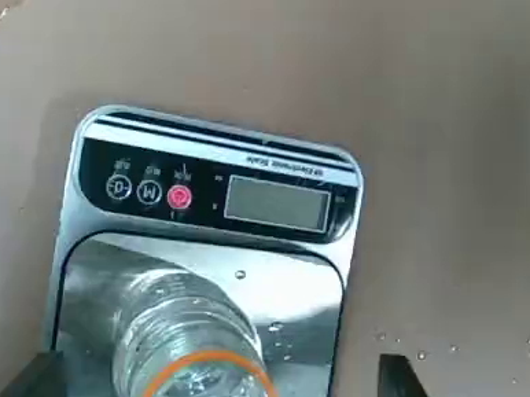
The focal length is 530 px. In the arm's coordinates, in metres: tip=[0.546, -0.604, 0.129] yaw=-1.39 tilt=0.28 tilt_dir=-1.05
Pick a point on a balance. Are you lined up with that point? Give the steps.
Balance: pixel (206, 236)
Going straight down, the gripper lands at: (196, 316)
Gap right in the image ≈ 0.012 m
Gap up in the image ≈ 0.025 m
Image right, in the arm's axes = (cos(yaw), sin(yaw)) = (cos(-1.39), sin(-1.39)) = (0.180, -0.984)
Image up, in the arm's axes = (-sin(yaw), cos(yaw)) = (0.984, 0.180)
Move = gap right × image right + gap up × image up = 0.012 × (0.180, -0.984) + 0.025 × (0.984, 0.180) = (0.027, -0.007) m
Target = tip + move = (0.546, -0.604) + (0.027, -0.007) = (0.573, -0.611) m
Distance to move = √(0.027² + (-0.007)²) = 0.028 m
Lined up (within 0.02 m)? 0.028 ≥ 0.02, so no
